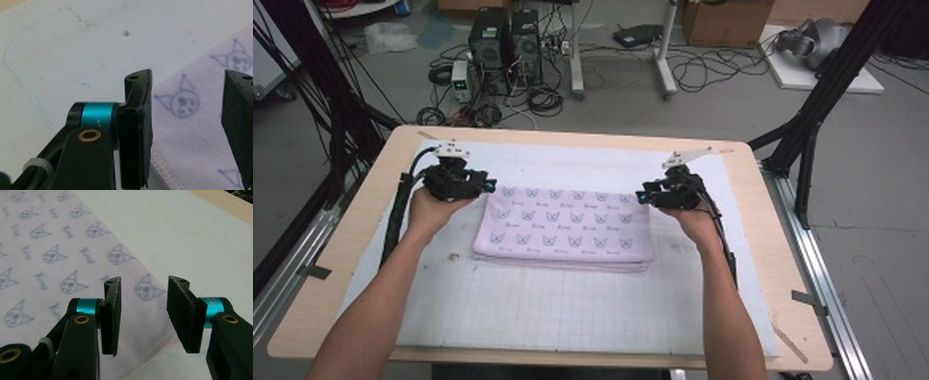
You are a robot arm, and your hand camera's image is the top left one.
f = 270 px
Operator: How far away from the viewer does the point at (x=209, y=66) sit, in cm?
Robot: 18.7 cm
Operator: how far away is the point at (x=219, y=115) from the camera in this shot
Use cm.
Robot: 17.3 cm
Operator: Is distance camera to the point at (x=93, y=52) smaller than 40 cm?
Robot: yes
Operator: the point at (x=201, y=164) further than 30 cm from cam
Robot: no
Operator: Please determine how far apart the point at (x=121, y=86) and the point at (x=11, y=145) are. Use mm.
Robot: 83 mm
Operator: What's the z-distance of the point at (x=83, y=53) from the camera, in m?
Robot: 0.224 m
